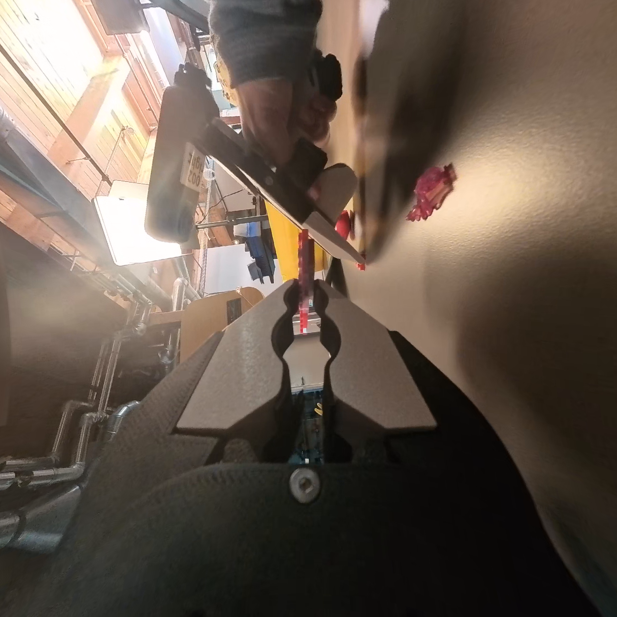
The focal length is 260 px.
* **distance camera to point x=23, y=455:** 83.3in
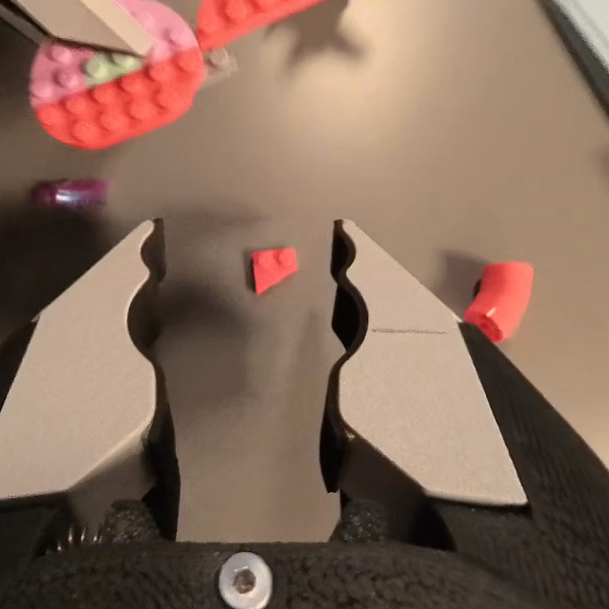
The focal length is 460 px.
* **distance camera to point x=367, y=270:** 4.3in
